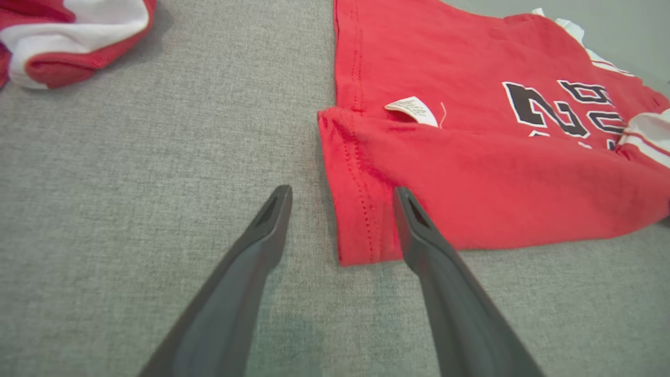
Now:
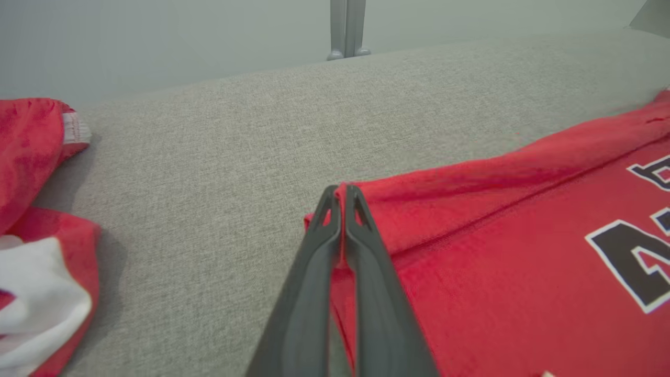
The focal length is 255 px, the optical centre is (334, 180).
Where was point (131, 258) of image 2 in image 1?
[176, 24]
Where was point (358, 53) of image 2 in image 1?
out of view
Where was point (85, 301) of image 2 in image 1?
[143, 19]
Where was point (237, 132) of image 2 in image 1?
out of view
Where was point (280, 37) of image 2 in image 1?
out of view
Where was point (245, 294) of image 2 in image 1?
[264, 79]
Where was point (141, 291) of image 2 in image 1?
[180, 47]
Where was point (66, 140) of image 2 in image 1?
out of view
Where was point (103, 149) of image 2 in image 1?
out of view
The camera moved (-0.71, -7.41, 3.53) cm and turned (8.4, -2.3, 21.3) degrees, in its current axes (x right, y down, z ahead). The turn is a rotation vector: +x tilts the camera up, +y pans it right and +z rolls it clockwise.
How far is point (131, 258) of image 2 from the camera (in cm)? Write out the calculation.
Match in image 1: (176, 24)
Lens distortion: small
Corrected for the turn = (176, 24) rotated by (-8.4, 2.3, -21.3) degrees = (163, 133)
Parallax in y = 133 − 258 = -125 px
Pixels from centre = 133 − 180 = -47 px
Depth = (focal length × move down − pixels from centre × move ahead) / parallax = (255 × (-7.41) − (-47) × 3.53) / (-125) = (-1889.55 − (-165.91)) / (-125) = -1723.64 / (-125) = 13.8 cm
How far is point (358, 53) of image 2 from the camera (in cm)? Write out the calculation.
Match in image 1: out of view, so can't triangulate
Depth ≈ 59.0 cm
